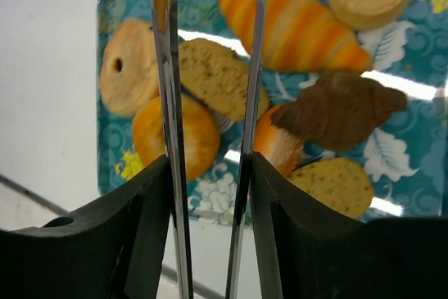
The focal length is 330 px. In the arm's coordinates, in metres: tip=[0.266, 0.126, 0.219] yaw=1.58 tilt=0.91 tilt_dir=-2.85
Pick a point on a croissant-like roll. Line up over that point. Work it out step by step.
Croissant-like roll: at (305, 40)
Where the gripper would land: (273, 133)
Offset right in the picture ~ 0.029 m
Offset up in the picture ~ 0.080 m
Picture right, in the arm's axes = (cos(yaw), sin(yaw)) = (cos(1.58), sin(1.58)) = (-0.009, 1.000)
Picture up, in the arm's axes = (-sin(yaw), cos(yaw)) = (-1.000, -0.009)
Move = offset right * picture right + offset up * picture up = 0.029 * (-0.009, 1.000) + 0.080 * (-1.000, -0.009) = (-0.080, 0.028) m
Target = tip + move = (0.266, 0.126) + (-0.080, 0.028) = (0.186, 0.154) m
Distance to move = sqrt((-0.080)**2 + 0.028**2) = 0.085 m
Lined up already (within 0.02 m)? 0.085 >= 0.02, so no
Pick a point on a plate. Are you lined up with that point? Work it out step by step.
Plate: at (409, 157)
Where the gripper would land: (273, 133)
Offset right in the picture ~ 0.115 m
Offset up in the picture ~ -0.025 m
Picture right, in the arm's axes = (cos(yaw), sin(yaw)) = (cos(1.58), sin(1.58)) = (-0.009, 1.000)
Picture up, in the arm's axes = (-sin(yaw), cos(yaw)) = (-1.000, -0.009)
Move = offset right * picture right + offset up * picture up = 0.115 * (-0.009, 1.000) + (-0.025) * (-1.000, -0.009) = (0.024, 0.115) m
Target = tip + move = (0.266, 0.126) + (0.024, 0.115) = (0.290, 0.241) m
Distance to move = sqrt(0.024**2 + 0.115**2) = 0.117 m
Lined up (within 0.02 m)? 0.117 >= 0.02, so no
